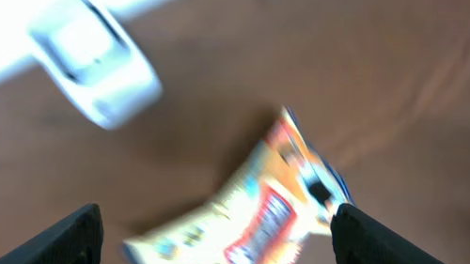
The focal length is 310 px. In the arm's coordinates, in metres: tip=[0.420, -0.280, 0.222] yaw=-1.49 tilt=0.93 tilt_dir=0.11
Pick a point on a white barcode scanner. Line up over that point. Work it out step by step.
White barcode scanner: pixel (87, 53)
Going straight down, the gripper lands at: (221, 253)
Error right in the picture: about -0.144 m
Error up in the picture: about 0.195 m
Picture right, in the arm's axes = (cos(yaw), sin(yaw)) = (cos(-1.49), sin(-1.49)) = (0.081, -0.997)
Picture up, in the arm's axes = (-sin(yaw), cos(yaw)) = (0.997, 0.081)
Move = error right * picture right + error up * picture up = -0.144 * (0.081, -0.997) + 0.195 * (0.997, 0.081) = (0.183, 0.159) m
New position = tip + move = (0.420, -0.280) + (0.183, 0.159) = (0.603, -0.121) m
Distance to move = sqrt(0.183^2 + 0.159^2) = 0.242 m
Lined up to begin with (within 0.02 m)? 0.242 >= 0.02, so no
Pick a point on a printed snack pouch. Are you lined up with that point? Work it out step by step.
Printed snack pouch: pixel (236, 240)
Going straight down, the gripper lands at: (221, 253)
Error right in the picture: about 0.013 m
Error up in the picture: about 0.010 m
Picture right, in the arm's axes = (cos(yaw), sin(yaw)) = (cos(-1.49), sin(-1.49)) = (0.081, -0.997)
Picture up, in the arm's axes = (-sin(yaw), cos(yaw)) = (0.997, 0.081)
Move = error right * picture right + error up * picture up = 0.013 * (0.081, -0.997) + 0.010 * (0.997, 0.081) = (0.011, -0.012) m
New position = tip + move = (0.420, -0.280) + (0.011, -0.012) = (0.431, -0.292) m
Distance to move = sqrt(0.011^2 + (-0.012)^2) = 0.016 m
Lined up (within 0.02 m)? 0.016 < 0.02, so yes
